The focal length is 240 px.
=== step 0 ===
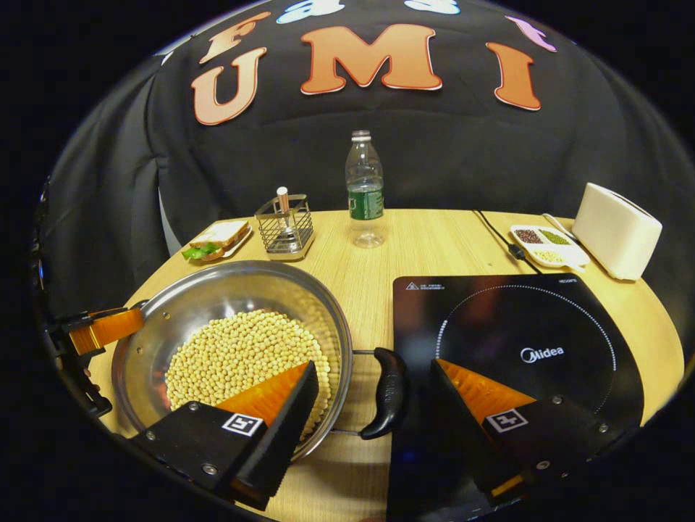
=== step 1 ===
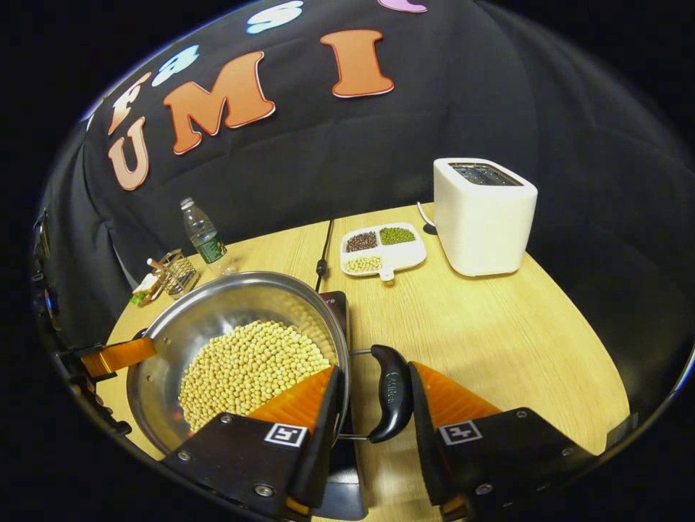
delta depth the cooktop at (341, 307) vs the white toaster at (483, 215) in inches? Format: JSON {"value_in": 2.0}
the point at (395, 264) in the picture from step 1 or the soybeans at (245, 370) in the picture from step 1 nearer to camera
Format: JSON {"value": "soybeans at (245, 370) in the picture from step 1"}
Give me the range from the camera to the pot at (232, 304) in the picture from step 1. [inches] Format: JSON {"value_in": 10.5}
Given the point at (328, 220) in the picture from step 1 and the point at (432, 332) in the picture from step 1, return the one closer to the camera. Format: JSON {"value": "point at (432, 332) in the picture from step 1"}
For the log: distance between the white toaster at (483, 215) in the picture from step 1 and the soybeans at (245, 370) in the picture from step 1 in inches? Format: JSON {"value_in": 13.4}
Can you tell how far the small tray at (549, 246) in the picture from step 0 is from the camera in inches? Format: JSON {"value_in": 12.7}
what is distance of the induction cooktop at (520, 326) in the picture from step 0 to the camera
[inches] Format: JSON {"value_in": 6.8}
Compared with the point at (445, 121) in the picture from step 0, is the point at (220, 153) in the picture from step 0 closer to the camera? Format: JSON {"value": false}
